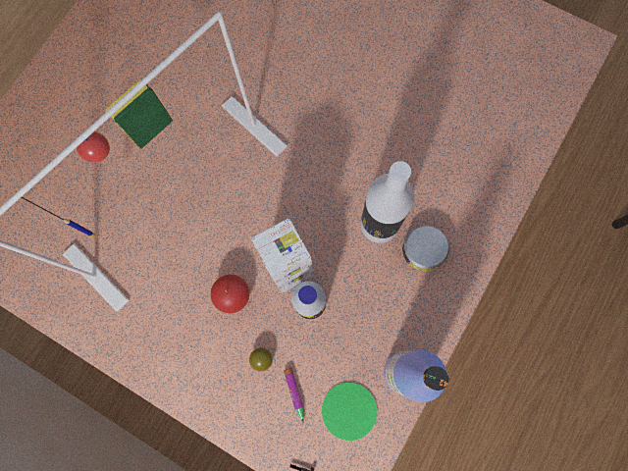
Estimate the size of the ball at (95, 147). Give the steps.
Physical span ≈ 3.9 cm
Endpoints: (84, 159), (105, 138)
Span in the image = √((105 − 84)² + (159 − 138)²) = 30 px
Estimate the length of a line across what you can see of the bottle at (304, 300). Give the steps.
Physical span ≈ 5.6 cm
Endpoints: (291, 300), (325, 300)
Span in the image = 325 − 291 = 34 px
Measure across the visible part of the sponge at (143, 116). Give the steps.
Physical span ≈ 6.7 cm
Endpoints: (126, 132), (160, 101)
Span in the image = √((160 − 126)² + (132 − 101)²) = 46 px
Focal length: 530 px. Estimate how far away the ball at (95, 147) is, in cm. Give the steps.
Depth = focal length × physical span / span in the image = 530 × 3.9 / 30 = 68.9 cm
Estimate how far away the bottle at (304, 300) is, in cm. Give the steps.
Depth = focal length × physical span / span in the image = 530 × 5.6 / 34 = 87.3 cm
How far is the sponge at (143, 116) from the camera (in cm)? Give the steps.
Depth = focal length × physical span / span in the image = 530 × 6.7 / 46 = 77.2 cm
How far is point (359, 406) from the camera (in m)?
0.97
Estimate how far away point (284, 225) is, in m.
0.84
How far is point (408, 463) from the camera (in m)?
1.55
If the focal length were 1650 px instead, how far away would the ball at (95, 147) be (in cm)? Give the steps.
Depth = focal length × physical span / span in the image = 1650 × 3.9 / 30 = 214.5 cm
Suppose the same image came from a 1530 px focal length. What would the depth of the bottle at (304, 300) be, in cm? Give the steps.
Depth = focal length × physical span / span in the image = 1530 × 5.6 / 34 = 252.0 cm
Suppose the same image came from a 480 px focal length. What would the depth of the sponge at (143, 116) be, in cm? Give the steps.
Depth = focal length × physical span / span in the image = 480 × 6.7 / 46 = 69.9 cm
